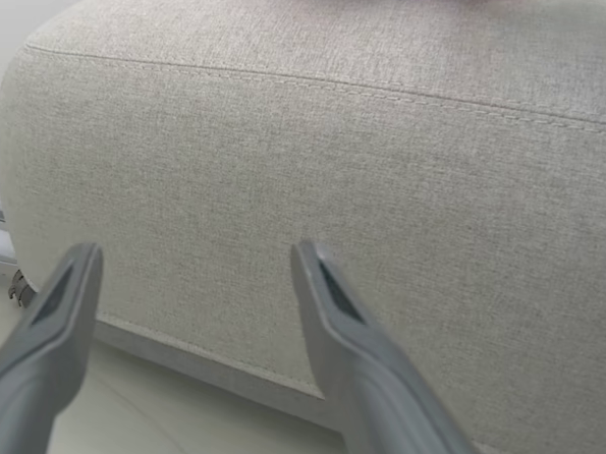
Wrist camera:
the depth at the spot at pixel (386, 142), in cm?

26.8 centimeters

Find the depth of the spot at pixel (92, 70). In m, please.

0.310 meters

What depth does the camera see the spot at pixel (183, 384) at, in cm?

50.5 centimeters

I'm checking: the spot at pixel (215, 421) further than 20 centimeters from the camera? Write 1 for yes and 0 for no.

1

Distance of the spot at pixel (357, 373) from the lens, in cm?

7.3 centimeters

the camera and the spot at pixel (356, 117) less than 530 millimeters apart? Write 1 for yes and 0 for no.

1

